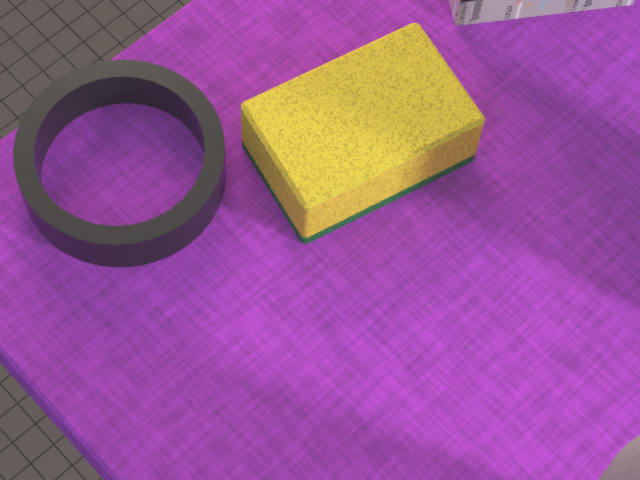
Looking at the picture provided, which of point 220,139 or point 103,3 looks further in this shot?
point 103,3

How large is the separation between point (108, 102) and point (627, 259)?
0.825 feet

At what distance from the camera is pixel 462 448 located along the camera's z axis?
63.3 centimetres

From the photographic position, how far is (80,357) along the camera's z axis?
645 millimetres

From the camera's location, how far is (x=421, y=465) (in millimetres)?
630

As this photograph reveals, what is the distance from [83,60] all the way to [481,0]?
104.6 centimetres

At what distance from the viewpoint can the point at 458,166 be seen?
688 millimetres

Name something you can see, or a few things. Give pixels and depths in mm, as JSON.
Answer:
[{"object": "sponge", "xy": [360, 132], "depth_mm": 654}]

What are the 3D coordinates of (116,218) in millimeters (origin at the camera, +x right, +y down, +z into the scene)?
(-93, -10, 675)

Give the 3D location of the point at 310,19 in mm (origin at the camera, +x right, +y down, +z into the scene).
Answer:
(-5, -108, 724)

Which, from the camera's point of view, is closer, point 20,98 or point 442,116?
point 442,116

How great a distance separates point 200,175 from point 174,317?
0.06 m

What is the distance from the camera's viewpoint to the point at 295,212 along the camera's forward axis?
655 millimetres

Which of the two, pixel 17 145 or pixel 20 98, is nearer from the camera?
pixel 17 145

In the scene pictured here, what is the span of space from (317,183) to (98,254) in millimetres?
102

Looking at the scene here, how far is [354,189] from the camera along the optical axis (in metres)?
0.65

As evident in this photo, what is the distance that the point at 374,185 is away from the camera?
0.66m

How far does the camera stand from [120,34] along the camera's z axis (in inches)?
67.24
